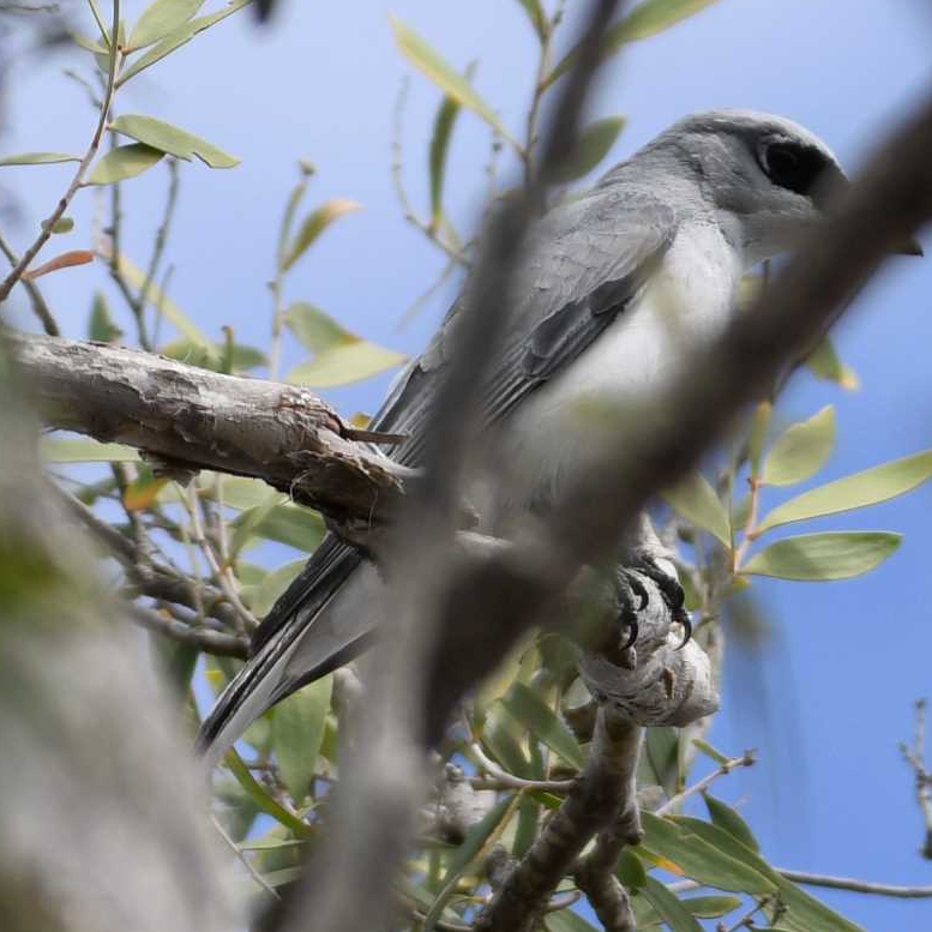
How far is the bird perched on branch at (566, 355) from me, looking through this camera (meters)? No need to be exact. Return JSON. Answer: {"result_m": 0.90}
